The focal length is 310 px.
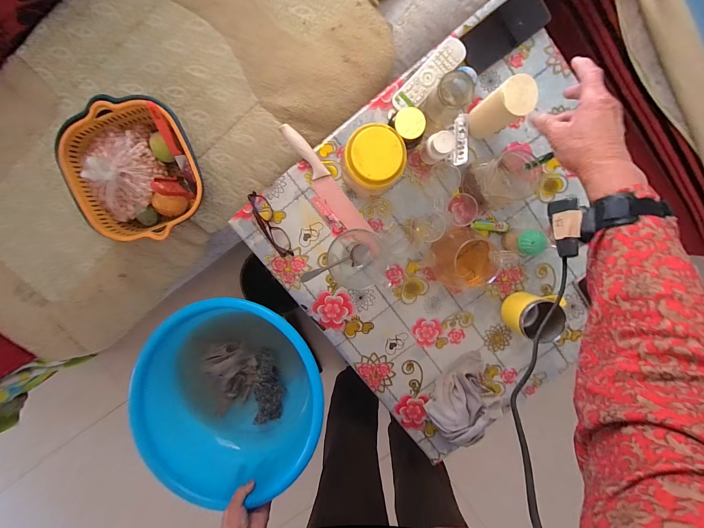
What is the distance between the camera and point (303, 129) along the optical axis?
2.152 feet

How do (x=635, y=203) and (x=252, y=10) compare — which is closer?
(x=635, y=203)

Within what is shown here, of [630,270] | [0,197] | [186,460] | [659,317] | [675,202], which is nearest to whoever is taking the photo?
[659,317]

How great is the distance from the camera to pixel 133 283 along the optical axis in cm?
72.8

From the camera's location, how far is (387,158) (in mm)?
446

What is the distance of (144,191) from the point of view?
1.975ft

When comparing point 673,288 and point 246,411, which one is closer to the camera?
point 673,288

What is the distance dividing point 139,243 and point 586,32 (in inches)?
48.47

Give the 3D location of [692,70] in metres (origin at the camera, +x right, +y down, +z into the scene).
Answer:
(0.787, -0.446, 0.705)

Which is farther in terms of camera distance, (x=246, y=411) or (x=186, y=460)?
(x=246, y=411)

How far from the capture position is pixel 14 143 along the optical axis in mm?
622

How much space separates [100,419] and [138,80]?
142.9 centimetres

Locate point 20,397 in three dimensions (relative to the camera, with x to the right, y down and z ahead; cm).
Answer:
(-100.0, 40.4, 92.4)

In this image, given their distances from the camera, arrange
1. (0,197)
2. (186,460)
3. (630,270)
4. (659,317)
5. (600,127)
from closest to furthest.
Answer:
(659,317) → (630,270) → (600,127) → (186,460) → (0,197)

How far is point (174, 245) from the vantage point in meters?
0.722

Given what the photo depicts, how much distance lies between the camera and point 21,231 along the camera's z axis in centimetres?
65.6

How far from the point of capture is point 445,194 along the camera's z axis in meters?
0.593

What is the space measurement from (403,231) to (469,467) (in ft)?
3.695

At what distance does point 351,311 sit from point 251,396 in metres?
0.308

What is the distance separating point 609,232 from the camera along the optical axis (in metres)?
0.323

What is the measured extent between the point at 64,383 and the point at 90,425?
0.365m

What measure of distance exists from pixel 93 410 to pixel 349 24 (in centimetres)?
166.7

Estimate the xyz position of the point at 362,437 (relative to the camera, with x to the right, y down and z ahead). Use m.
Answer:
(0.026, 0.436, 0.769)
